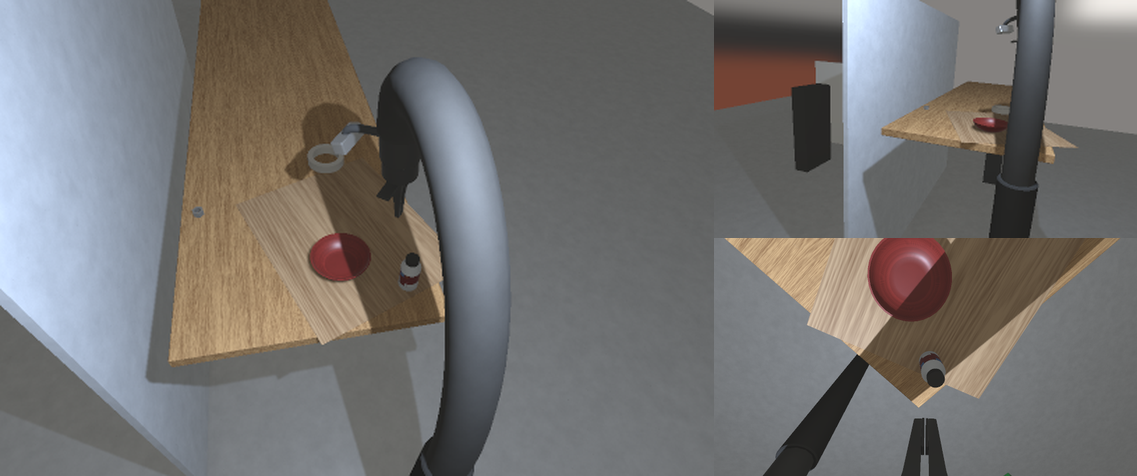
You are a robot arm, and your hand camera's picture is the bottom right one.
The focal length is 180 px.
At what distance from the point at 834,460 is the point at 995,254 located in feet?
6.334

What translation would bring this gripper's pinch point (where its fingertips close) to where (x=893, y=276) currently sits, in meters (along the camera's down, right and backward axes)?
(-0.199, -0.058, -0.169)

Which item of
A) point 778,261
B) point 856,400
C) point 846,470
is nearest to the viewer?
point 778,261

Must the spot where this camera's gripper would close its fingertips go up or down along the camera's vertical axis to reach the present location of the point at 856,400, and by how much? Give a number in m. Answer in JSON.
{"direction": "down", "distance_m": 0.290}

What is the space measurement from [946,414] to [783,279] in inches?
57.62

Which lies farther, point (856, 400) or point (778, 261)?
point (856, 400)

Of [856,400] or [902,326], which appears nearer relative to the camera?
[902,326]

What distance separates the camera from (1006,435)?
67.32 inches

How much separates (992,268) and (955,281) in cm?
7.4

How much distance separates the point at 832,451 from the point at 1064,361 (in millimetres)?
2139

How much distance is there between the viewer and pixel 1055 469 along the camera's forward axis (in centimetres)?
194.4

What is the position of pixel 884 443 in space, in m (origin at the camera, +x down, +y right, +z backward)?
(0.775, -0.368, -1.592)

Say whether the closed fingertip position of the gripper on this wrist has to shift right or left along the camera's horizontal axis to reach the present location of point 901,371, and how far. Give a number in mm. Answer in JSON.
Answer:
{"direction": "left", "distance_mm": 53}

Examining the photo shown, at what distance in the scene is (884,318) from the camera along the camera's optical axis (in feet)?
1.135

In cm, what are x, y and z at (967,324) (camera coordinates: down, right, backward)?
(-6.7, 8.6, -36.7)

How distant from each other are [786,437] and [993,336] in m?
1.825

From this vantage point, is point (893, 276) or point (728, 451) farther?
point (728, 451)

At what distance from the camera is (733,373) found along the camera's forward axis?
1.256 meters

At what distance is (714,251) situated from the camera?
3.350 feet

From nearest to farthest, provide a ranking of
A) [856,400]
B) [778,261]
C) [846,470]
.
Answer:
[778,261] → [856,400] → [846,470]

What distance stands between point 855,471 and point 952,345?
1.830 meters

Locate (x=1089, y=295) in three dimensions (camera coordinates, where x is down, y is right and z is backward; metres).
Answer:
(-0.463, 1.231, -1.339)

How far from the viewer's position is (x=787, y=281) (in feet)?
1.015

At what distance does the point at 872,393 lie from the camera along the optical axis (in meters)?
1.416

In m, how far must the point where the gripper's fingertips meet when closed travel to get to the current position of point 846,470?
1.936

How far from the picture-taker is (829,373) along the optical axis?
1328 mm

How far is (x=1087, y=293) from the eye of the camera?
4.375 feet
